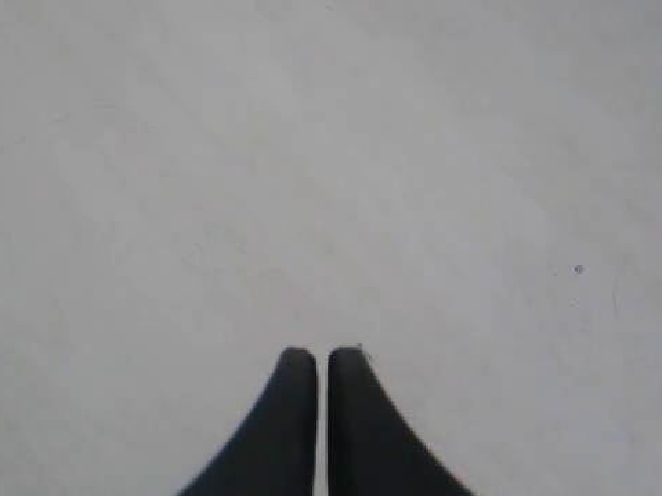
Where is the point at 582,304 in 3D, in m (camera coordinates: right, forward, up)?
(0.130, 0.355, -0.029)

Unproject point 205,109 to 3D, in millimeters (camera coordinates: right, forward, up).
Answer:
(-70, 376, 77)

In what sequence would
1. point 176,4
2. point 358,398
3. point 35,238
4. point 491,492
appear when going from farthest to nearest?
point 176,4
point 35,238
point 491,492
point 358,398

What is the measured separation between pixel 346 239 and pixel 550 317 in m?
0.11

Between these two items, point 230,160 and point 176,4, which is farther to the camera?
point 176,4

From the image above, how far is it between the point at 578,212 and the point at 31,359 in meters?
0.29

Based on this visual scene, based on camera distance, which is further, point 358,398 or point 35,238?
point 35,238

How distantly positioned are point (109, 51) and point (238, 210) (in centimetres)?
12.2

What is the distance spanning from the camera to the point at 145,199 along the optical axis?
35.1 centimetres

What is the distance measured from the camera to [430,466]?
0.08m

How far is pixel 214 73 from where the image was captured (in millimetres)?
386

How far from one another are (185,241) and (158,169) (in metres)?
0.04

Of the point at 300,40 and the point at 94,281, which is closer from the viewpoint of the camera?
the point at 94,281

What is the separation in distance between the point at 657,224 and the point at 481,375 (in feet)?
0.45

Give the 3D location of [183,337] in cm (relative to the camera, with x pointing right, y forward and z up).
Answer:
(-7.0, 32.8, -4.3)

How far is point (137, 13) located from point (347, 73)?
128mm

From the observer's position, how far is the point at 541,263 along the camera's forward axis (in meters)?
0.36

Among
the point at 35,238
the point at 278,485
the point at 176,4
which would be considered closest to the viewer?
the point at 278,485

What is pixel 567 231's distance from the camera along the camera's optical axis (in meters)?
0.37

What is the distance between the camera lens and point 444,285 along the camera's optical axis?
0.35 m

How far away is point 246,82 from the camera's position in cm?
38.6

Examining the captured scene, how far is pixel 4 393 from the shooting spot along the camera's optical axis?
30.9 cm

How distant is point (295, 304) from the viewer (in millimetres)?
340
